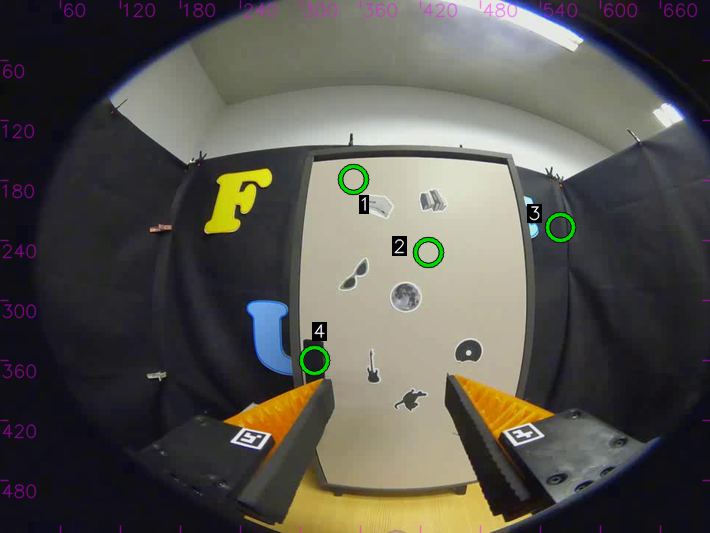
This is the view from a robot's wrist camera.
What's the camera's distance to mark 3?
77.4 centimeters

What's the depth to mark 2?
29.0 centimeters

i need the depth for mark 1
32.1 centimeters

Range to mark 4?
29.7 centimeters

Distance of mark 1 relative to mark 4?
28.6 centimeters

